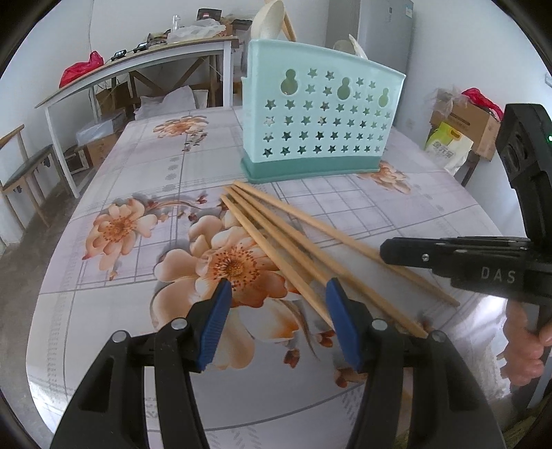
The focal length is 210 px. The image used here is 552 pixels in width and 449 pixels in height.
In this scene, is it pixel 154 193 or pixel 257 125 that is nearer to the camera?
pixel 257 125

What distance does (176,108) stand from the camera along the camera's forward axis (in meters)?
1.121

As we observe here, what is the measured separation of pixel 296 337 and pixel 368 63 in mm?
242

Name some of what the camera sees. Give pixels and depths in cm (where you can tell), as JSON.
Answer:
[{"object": "mint green utensil holder", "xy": [317, 117], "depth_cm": 18.1}, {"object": "fridge", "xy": [379, 31]}, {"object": "white desk", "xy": [137, 65]}, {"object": "table", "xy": [155, 172], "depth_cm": 22.2}, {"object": "chair", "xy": [27, 169]}]

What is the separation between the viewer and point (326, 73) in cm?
14.8

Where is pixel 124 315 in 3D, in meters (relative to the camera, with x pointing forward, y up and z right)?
(0.103, -0.053, -0.098)

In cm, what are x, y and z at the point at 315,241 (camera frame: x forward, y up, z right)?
(16.2, -0.6, 3.0)

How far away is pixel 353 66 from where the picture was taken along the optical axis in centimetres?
14.6

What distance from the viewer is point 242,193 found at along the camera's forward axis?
0.633ft

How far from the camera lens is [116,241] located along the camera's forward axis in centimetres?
14.5

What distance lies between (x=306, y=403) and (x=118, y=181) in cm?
29.2

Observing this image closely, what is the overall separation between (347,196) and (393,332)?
0.163 meters

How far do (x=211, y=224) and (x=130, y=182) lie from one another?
14.0cm

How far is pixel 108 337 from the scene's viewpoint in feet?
0.293

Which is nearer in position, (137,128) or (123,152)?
(123,152)

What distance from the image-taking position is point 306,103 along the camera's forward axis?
167mm

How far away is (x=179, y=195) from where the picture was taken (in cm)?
19.2

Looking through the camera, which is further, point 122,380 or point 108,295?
point 108,295
